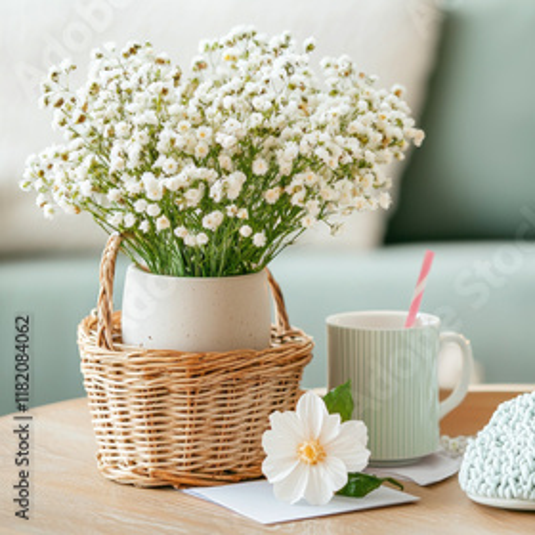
Planning a pinch grasp on the wicker basket at [184, 398]: how wide is it?
a: 0.17 m
b: 0.26 m
a
How long does the white card on table at [279, 511] measure from end to end?
a: 0.27 m
b: 0.15 m
b
From where this photo was taken, how far away is the white mug at [394, 379]?
a: 2.62 m
b: 5.70 m
c: 12.37 m
d: 1.21 m
d
